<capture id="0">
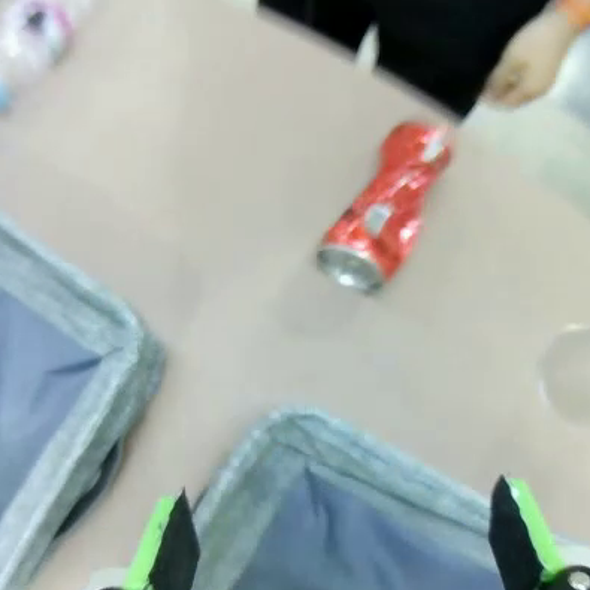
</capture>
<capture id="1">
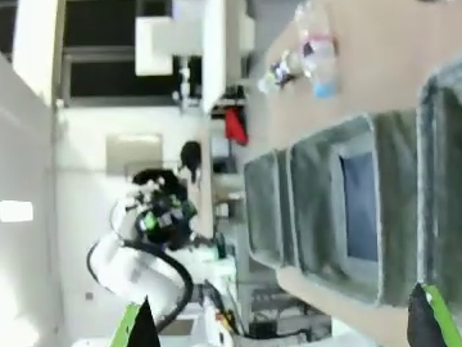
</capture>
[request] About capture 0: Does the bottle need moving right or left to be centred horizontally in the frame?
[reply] right
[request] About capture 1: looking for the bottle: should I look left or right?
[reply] right
